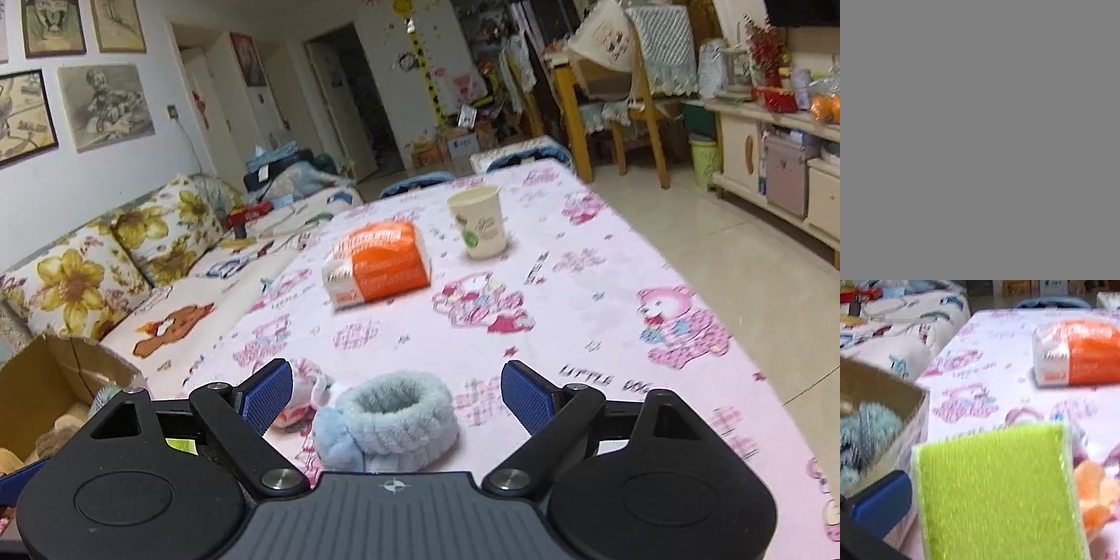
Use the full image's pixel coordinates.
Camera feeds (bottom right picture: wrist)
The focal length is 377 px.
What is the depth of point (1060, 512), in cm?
16.5
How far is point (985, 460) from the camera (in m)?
0.174
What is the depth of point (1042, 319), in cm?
79.8
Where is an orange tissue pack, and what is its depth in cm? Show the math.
Pixel: (1080, 356)
Endpoints: (1078, 317), (1082, 387)
Apparent size = sqrt((1082 - 1078)^2 + (387 - 317)^2) = 70 px
Physical size: about 8.8 cm
Depth = focal length * physical size / apparent size = 377 * 8.8 / 70 = 47.4 cm
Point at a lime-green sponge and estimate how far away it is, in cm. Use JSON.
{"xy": [999, 502], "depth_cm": 16.5}
